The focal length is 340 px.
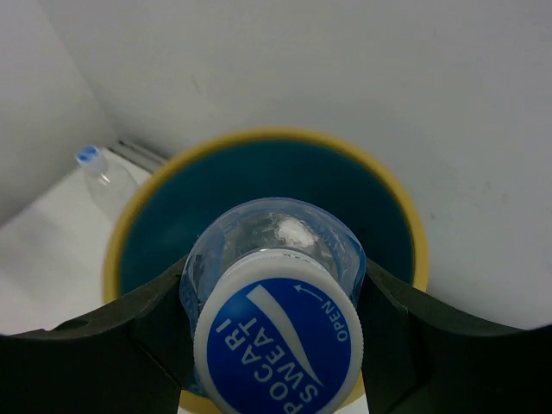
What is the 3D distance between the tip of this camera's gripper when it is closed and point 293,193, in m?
0.231

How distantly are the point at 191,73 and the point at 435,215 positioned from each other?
0.399 m

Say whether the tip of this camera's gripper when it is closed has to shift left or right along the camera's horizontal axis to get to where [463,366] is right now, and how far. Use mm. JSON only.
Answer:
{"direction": "right", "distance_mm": 33}

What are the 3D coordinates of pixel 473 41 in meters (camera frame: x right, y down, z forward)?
(0.151, -0.134, 0.264)

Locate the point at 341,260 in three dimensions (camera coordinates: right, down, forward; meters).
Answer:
(0.019, 0.016, 0.110)

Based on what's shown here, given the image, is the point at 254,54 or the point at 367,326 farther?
the point at 254,54

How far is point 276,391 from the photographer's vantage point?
7.8 cm

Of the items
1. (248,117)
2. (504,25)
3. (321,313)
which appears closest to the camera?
(321,313)

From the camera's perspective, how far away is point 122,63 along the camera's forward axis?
23.95 inches

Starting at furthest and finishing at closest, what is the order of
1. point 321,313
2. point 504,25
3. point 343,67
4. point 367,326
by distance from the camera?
1. point 343,67
2. point 504,25
3. point 367,326
4. point 321,313

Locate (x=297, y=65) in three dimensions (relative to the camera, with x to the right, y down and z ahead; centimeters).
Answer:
(1.7, -16.5, 38.3)

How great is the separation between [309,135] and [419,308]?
25.7 cm

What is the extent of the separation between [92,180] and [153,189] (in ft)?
0.664

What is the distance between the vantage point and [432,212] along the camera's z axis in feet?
1.368

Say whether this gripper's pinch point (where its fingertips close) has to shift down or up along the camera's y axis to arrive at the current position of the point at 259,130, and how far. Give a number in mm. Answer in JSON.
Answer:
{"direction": "up", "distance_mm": 101}

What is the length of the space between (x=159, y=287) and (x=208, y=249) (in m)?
0.019

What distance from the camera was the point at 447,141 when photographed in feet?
1.114

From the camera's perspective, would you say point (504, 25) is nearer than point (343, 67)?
Yes

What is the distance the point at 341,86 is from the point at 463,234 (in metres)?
0.230

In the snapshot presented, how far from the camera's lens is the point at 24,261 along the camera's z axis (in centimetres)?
59.3

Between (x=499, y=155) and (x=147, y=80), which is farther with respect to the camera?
(x=147, y=80)

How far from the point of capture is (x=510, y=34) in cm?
24.8

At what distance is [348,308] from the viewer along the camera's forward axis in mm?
81

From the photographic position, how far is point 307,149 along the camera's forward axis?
1.082 ft

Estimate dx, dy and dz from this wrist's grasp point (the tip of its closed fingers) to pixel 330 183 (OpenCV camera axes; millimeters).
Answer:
(51, -50, 192)

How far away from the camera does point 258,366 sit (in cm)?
7.7

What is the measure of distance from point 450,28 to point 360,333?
10.98 inches
